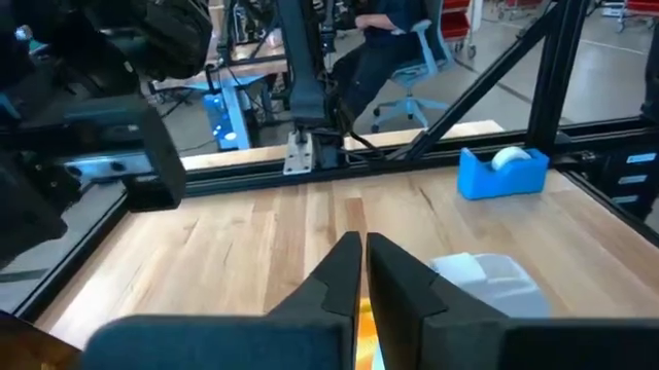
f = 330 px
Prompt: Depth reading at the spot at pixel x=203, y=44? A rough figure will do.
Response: Around 0.27 m.

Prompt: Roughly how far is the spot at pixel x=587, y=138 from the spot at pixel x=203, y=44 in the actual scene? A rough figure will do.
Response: Straight line: 0.64 m.

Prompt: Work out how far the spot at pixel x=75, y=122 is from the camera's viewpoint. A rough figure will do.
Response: Estimated at 0.14 m.

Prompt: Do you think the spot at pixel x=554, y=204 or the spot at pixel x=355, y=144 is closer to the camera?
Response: Pretty sure it's the spot at pixel x=554, y=204.

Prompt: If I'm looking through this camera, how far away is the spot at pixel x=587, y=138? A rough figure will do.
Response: That's 0.58 m.

